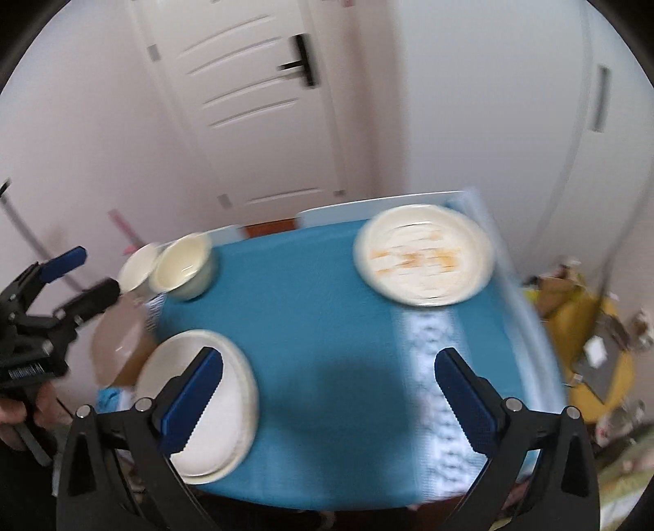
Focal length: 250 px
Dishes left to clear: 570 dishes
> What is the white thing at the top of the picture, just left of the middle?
A closed door
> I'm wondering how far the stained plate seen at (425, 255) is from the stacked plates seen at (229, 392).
about 317 mm
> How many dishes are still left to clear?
570 dishes
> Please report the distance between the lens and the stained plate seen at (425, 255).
about 337 mm
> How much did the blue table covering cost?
The photo can't tell me that.
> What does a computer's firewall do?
Filters network traffic to block threats
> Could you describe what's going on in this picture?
Two dark gripper jaws with blue pads reach over a table covered in blue cloth, where pale dishes are set out, one of them smeared with food. A hand holds another dark device at the left edge. Behind the table are a white door, white cabinets and a yellow seat with things piled on it.
